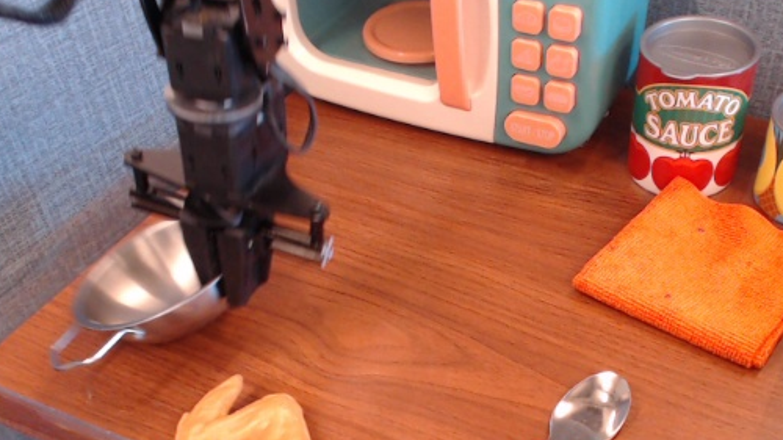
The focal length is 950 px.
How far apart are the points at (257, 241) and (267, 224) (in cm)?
0.9
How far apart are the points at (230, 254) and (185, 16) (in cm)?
11.0
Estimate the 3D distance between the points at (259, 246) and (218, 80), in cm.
8.4
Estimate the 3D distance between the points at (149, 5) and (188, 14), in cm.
1.5
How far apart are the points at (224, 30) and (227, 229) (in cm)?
9.7
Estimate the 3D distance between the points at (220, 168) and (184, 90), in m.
0.037
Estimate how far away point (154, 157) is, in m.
0.443
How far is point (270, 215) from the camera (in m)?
0.445
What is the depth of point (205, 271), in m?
0.459
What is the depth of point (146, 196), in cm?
45.4
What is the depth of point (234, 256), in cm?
44.3
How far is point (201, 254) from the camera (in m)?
0.451
